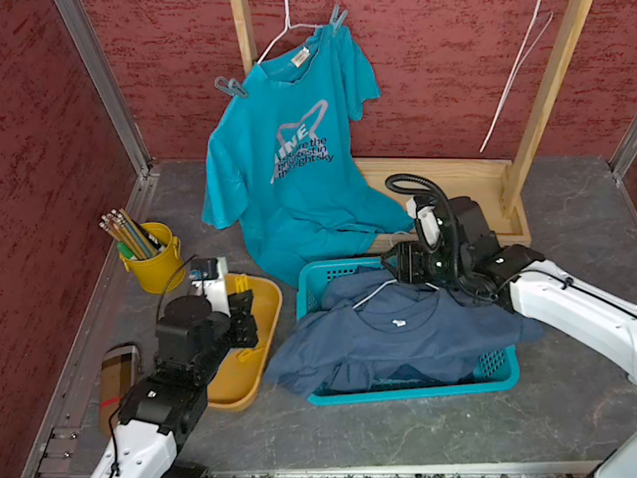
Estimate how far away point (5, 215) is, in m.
0.790
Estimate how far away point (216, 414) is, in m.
0.843
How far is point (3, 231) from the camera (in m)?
0.787
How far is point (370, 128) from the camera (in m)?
1.188
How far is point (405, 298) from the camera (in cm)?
85.2
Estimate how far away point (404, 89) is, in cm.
109.6
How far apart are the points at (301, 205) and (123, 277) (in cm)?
40.1
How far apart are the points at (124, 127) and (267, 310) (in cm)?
57.5
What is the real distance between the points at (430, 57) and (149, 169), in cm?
74.0
